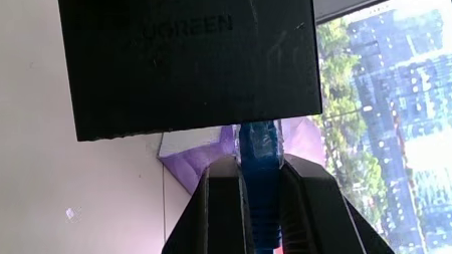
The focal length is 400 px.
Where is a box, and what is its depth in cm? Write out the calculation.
Pixel: (185, 21)
Edges: (63, 34), (313, 4)
Size in the image = √((313 − 63)² + (34 − 4)²) = 252 px
True size ≈ 5.4 cm
Distance = focal length × true size / size in the image = 400 × 5.4 / 252 = 8.6 cm
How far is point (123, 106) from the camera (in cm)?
8.6
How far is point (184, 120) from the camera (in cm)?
8.7
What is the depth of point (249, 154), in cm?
8.9
